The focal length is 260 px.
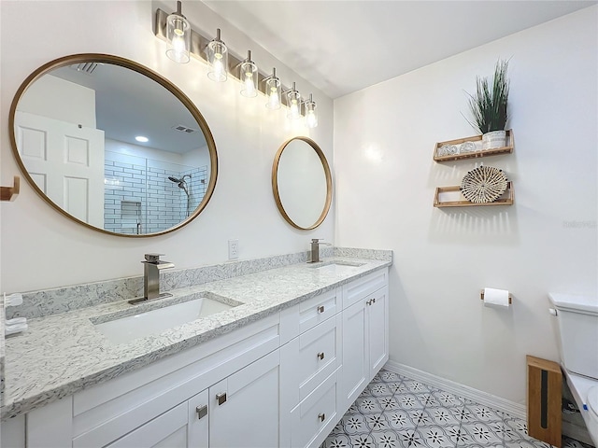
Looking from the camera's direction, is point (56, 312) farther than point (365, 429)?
No

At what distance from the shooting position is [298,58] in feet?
6.04

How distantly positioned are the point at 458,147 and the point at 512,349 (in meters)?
1.35

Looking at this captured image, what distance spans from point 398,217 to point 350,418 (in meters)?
1.43

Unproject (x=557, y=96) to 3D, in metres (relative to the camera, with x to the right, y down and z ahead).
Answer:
(1.51, -0.74, 1.49)

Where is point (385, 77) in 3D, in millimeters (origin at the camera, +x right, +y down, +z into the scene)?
(709, -1199, 2098)

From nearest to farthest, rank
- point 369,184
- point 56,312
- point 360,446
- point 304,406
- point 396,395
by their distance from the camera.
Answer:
1. point 56,312
2. point 304,406
3. point 360,446
4. point 396,395
5. point 369,184

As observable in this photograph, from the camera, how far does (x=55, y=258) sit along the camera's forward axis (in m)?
0.94

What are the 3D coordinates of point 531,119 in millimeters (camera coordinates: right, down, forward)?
(1410, -632, 1553)

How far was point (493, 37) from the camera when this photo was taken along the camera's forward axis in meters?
1.66

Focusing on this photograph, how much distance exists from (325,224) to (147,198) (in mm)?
1488

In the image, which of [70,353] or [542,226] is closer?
[70,353]

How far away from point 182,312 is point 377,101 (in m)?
2.14

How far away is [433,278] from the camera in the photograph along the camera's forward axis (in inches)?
75.6

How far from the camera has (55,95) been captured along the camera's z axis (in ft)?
3.12

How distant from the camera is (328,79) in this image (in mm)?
2121

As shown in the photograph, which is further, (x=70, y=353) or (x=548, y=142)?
(x=548, y=142)

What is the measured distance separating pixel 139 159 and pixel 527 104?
2215mm

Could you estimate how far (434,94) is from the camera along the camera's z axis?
191cm

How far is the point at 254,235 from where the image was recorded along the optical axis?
5.50 feet

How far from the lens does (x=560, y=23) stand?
1489 millimetres

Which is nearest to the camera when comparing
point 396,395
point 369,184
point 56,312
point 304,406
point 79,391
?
point 79,391

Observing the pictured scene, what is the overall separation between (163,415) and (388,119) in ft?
7.46
